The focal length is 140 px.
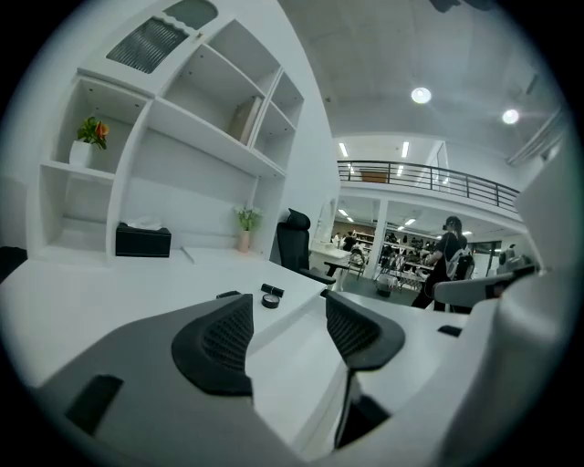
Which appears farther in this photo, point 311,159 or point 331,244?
point 331,244

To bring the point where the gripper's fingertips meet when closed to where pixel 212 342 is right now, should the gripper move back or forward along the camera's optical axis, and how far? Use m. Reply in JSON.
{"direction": "back", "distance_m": 0.060}

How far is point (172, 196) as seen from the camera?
50.4cm

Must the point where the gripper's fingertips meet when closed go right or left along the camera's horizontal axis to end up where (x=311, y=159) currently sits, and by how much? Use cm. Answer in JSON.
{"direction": "right", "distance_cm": 23.3}

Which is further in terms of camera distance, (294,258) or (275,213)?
(294,258)

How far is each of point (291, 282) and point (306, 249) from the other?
34.62 inches

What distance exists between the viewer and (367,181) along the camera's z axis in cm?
414.9

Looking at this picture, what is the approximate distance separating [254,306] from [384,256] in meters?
4.49

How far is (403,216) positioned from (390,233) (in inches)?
38.57

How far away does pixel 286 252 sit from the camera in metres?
1.11

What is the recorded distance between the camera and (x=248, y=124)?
0.50 m

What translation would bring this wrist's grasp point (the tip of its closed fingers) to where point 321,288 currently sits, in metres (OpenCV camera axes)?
(0.124, 0.196, 0.433)

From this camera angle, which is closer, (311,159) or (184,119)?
(184,119)

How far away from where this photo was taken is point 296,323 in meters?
0.46

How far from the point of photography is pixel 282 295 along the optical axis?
15.83 inches

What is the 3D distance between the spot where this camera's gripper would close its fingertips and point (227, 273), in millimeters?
457

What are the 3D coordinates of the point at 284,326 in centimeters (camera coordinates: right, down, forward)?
(-2.1, 34.7, 43.3)

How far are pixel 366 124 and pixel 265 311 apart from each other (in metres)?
5.33

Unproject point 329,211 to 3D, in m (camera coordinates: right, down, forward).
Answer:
(0.670, -0.312, 2.256)

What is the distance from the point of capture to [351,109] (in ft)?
11.35

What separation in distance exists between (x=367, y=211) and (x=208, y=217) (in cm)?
489.4

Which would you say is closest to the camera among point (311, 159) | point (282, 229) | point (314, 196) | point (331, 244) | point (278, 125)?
point (278, 125)

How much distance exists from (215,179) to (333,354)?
3.003 feet

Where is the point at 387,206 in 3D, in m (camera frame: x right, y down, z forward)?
(2.938, -0.697, 3.622)

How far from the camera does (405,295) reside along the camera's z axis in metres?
2.59

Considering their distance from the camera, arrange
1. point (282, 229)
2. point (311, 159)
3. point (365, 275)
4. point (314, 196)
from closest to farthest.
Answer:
point (282, 229)
point (311, 159)
point (314, 196)
point (365, 275)

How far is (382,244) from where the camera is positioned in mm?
3699
